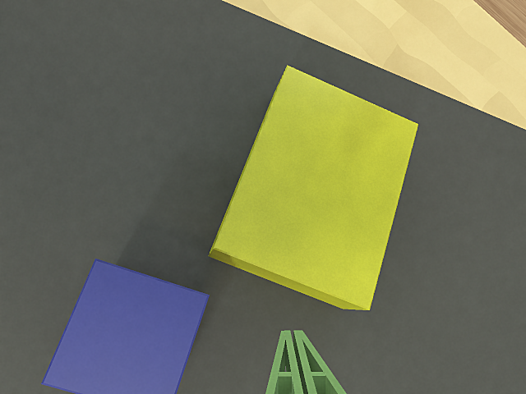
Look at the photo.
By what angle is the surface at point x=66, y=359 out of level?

about 0 deg

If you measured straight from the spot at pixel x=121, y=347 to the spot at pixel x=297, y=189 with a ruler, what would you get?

about 11.0 centimetres

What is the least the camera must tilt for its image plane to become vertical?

about 72 deg

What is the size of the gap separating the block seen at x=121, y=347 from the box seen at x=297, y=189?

about 2.1 centimetres

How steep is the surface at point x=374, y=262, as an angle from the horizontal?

about 0 deg

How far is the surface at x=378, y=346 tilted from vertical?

about 90 deg

